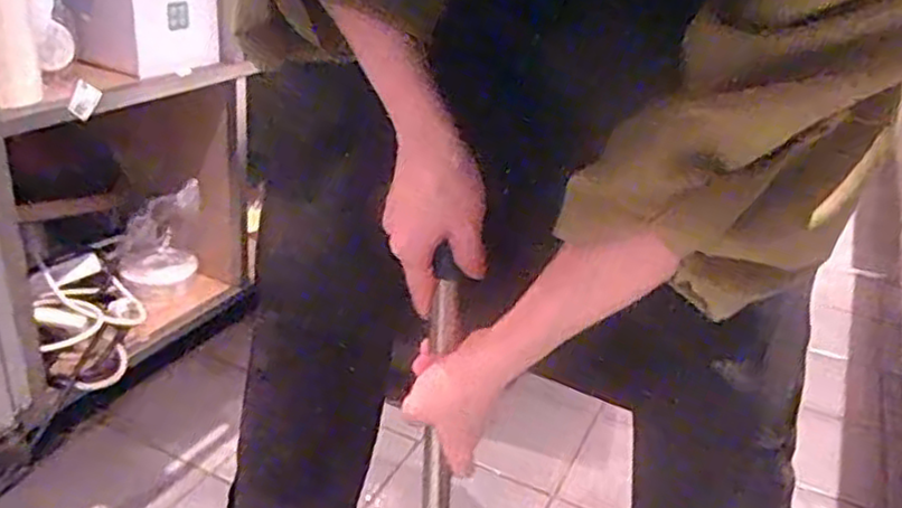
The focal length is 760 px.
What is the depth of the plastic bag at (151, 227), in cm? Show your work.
Opposite edges: (195, 178), (123, 281)
Physical size ≈ 19.6 cm
Apparent size = √((195 − 123)² + (281 − 178)²) = 126 px
Distance from the camera = focal length × physical size / apparent size = 760 × 19.6 / 126 = 118.2 cm
